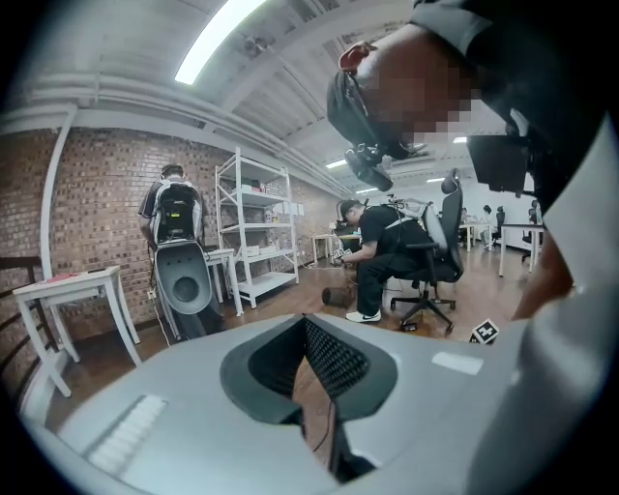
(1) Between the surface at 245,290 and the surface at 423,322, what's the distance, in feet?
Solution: The direct distance between the surface at 245,290 and the surface at 423,322 works out to 6.1 feet.
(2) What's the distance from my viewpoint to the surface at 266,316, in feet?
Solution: The depth of the surface at 266,316 is 4.5 feet.
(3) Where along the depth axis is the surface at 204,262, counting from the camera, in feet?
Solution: The camera is separated from the surface at 204,262 by 2.6 feet.
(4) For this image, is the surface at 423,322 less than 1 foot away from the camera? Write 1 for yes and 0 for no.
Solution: 0
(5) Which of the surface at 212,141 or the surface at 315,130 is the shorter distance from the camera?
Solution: Between the surface at 212,141 and the surface at 315,130, the one that comes first in depth is the surface at 212,141.
